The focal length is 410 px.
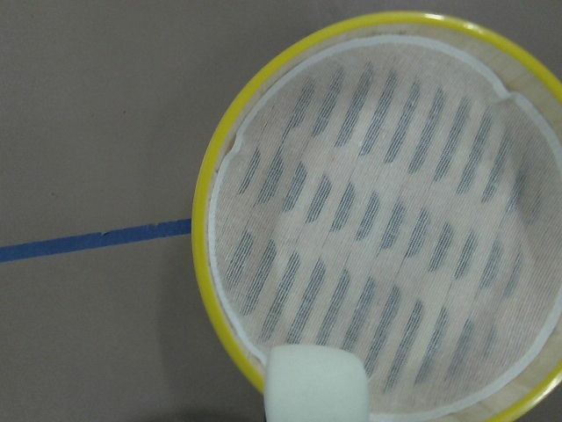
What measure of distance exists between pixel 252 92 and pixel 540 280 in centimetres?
19.9

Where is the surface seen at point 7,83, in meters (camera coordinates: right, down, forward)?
(-0.183, -0.086, 0.271)

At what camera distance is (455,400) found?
236mm

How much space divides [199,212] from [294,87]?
3.67 inches

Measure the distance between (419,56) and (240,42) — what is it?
11.7 centimetres

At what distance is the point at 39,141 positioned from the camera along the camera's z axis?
26.9 centimetres

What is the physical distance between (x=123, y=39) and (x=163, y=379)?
0.738 feet

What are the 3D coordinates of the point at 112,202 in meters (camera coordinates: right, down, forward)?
(-0.110, -0.007, 0.266)

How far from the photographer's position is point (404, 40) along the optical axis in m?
0.233

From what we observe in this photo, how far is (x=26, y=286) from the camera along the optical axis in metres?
0.262

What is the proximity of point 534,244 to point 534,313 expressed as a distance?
0.132 feet

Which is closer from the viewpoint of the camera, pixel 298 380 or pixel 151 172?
pixel 298 380

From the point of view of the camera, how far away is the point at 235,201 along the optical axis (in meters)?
0.238

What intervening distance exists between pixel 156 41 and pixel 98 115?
0.206 feet

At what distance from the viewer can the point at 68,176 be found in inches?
10.53

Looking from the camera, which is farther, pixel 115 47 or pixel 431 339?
pixel 115 47

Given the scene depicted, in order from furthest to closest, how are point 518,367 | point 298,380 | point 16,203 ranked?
point 16,203 → point 518,367 → point 298,380

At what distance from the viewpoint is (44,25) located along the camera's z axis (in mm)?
274

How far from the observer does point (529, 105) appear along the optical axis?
0.236 meters

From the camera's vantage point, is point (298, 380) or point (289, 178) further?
point (289, 178)

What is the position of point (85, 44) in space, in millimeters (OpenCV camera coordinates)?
(-131, -113, 273)

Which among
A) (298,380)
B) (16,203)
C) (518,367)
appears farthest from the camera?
(16,203)

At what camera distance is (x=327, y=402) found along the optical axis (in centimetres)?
12.3
